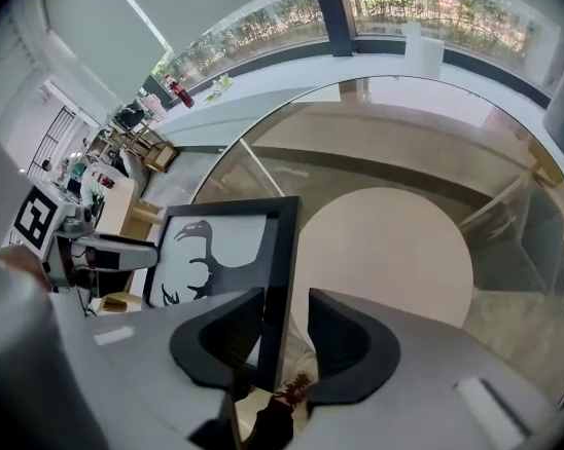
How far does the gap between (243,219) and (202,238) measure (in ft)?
0.187

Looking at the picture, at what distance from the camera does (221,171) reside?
0.762 feet

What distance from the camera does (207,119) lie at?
2.301ft

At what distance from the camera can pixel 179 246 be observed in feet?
0.579

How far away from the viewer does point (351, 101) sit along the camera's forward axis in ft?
0.743

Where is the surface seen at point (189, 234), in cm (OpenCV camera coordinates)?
(-11.1, 1.3, 17.4)

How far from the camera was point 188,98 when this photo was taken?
71.0 cm

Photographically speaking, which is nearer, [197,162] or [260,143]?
[260,143]

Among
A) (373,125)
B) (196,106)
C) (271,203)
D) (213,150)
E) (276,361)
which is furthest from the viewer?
(213,150)

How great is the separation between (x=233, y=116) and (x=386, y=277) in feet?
2.664

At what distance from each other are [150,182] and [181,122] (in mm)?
1254

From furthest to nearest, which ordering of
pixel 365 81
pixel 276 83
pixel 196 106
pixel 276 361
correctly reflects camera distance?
1. pixel 196 106
2. pixel 276 83
3. pixel 365 81
4. pixel 276 361

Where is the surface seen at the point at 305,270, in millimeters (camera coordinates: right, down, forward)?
(56, 112, 369)

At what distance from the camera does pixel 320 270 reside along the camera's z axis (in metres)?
0.351

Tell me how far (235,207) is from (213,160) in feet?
3.832

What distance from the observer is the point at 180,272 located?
0.164 meters

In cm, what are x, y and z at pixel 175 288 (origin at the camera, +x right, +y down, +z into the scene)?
(-12.6, 7.6, 16.0)

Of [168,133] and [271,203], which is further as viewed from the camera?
[168,133]

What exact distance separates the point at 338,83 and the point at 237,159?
22.0cm

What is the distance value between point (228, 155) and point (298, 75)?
428mm

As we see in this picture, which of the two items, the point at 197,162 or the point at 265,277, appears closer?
the point at 265,277

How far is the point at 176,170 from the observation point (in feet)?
4.451

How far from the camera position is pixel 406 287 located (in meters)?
0.260
